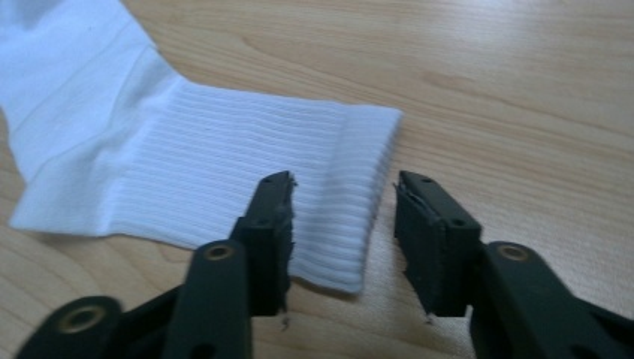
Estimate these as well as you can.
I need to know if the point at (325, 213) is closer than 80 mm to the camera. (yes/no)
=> no
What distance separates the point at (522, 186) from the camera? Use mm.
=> 118 mm.
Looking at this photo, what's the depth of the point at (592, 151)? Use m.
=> The camera is 0.120 m from the point at (592, 151).
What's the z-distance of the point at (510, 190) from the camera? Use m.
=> Close to 0.118 m.
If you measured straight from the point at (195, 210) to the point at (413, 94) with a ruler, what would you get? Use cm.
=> I get 10.3 cm.
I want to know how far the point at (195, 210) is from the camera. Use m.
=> 0.130 m from the camera.
